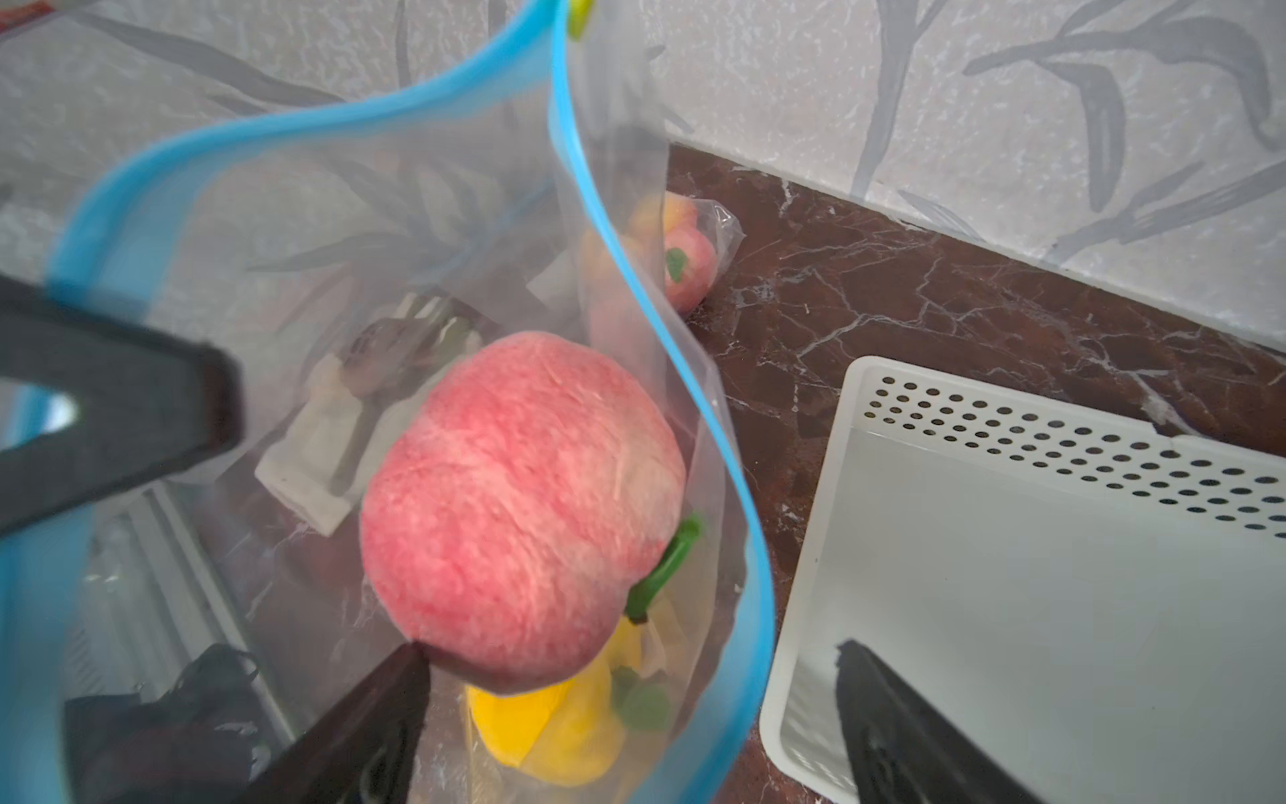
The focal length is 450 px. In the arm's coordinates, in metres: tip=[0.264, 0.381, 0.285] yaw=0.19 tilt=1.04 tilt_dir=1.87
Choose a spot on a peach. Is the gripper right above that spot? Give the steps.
Peach: pixel (524, 495)
Going straight down, the gripper lands at: (697, 700)
Gap right in the picture ≈ -0.018 m
Gap up in the picture ≈ 0.027 m
Picture right, in the arm's axes = (cos(yaw), sin(yaw)) = (cos(0.19), sin(0.19)) = (0.982, 0.189)
Picture up, in the arm's axes = (-sin(yaw), cos(yaw)) = (-0.189, 0.982)
Move = gap right × picture right + gap up × picture up = -0.018 × (0.982, 0.189) + 0.027 × (-0.189, 0.982) = (-0.023, 0.023) m
Target = tip + move = (0.264, 0.381) + (-0.023, 0.023) = (0.241, 0.404) m
Distance to move = √((-0.023)² + 0.023²) = 0.033 m
Lined up (within 0.02 m)? 0.033 ≥ 0.02, so no
